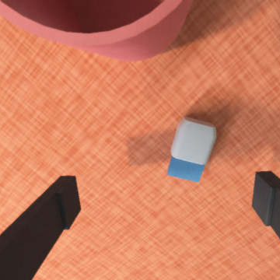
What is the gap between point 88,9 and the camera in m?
0.12

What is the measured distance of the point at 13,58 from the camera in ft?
0.46

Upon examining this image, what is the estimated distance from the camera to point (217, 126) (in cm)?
14.0

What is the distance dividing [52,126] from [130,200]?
0.265 ft

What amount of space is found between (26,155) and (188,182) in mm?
124

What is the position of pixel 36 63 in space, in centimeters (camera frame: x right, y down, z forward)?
(-6.6, -5.0, 14.1)

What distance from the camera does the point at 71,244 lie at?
187 mm

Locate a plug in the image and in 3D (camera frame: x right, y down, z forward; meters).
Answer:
(191, 149), at (0.034, 0.006, 0.130)

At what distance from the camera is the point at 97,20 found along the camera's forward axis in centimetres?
12.5

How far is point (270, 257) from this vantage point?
6.71 inches

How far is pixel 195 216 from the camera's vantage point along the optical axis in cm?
16.5

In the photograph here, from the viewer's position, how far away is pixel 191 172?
0.449ft

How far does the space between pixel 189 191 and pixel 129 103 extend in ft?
0.27

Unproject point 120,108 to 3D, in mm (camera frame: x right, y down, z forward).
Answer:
(-13, -22, 144)

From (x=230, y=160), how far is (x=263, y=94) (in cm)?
5.1
